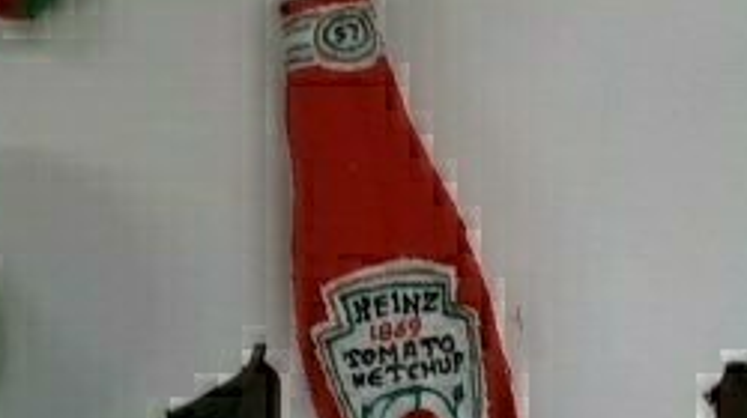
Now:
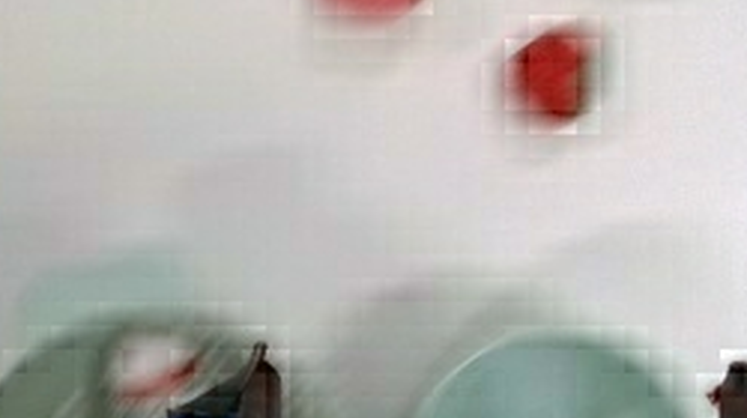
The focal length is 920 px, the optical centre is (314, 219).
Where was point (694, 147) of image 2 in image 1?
out of view
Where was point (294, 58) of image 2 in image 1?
out of view
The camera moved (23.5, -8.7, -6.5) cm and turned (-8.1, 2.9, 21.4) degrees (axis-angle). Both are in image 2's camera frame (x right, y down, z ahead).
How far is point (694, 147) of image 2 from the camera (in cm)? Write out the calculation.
In image 1: out of view, so can't triangulate
Depth by eye: about 42.7 cm
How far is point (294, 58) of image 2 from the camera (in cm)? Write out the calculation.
In image 1: out of view, so can't triangulate
Depth by eye: about 42.0 cm
